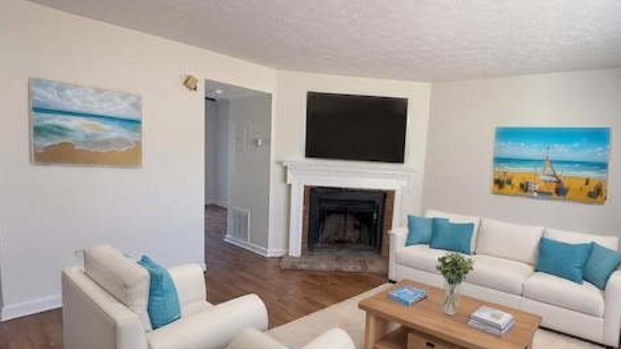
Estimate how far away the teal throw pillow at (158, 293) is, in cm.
182.8
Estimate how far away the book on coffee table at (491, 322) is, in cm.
243.4
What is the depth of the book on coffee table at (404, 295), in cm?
286.5
